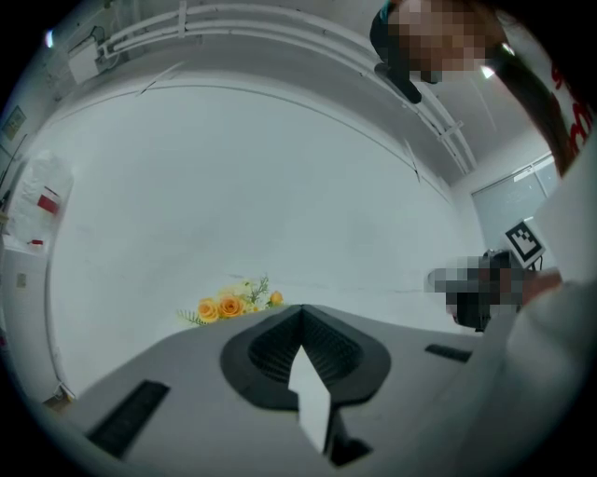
Operator: Depth estimate for the surface at x=277, y=169, please. In inches, please. Leave out the unit.
Robot: 19.3
Operator: How far away does the surface at x=262, y=116 sit from the point where this was shot (inches)? Leave out the unit.
Robot: 20.9
Operator: The surface at x=366, y=149 vs the surface at x=199, y=211: is the first one nearer the camera? Yes or no?
Robot: No.
Operator: Report the depth value at the surface at x=399, y=205. In inches, please. Leave out the unit.
Robot: 27.8
Operator: Is the surface at x=368, y=279 nearer than 10 inches to the camera or not? Yes or no?
Robot: No.
